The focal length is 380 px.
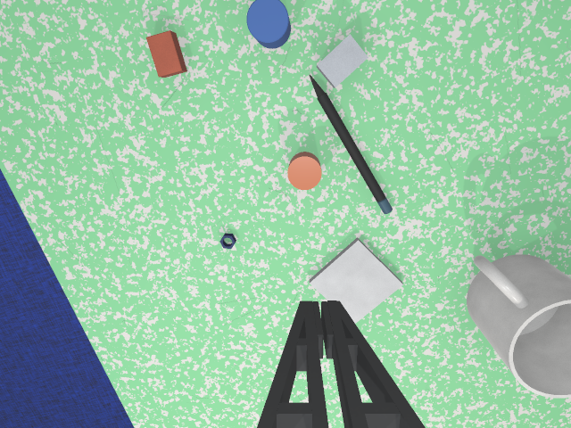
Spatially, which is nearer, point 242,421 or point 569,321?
point 569,321

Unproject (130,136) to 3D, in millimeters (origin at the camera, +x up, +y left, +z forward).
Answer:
(69, 138, 344)

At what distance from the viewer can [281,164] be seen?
0.34m

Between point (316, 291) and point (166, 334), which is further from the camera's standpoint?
point (166, 334)

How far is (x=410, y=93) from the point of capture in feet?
1.05

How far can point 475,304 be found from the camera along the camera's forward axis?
354mm

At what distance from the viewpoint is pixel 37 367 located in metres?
1.44

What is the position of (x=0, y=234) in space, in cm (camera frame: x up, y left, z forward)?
(-6.7, 95.3, 128.7)

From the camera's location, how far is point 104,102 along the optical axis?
1.104 feet

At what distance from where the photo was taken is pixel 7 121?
34.6cm

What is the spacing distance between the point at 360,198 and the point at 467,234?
0.10 metres

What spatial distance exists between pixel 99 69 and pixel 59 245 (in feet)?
0.58

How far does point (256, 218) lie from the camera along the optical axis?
360mm

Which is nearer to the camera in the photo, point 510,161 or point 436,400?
point 510,161

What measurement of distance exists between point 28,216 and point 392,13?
376mm

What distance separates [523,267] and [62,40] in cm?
43.8

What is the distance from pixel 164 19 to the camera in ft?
1.03
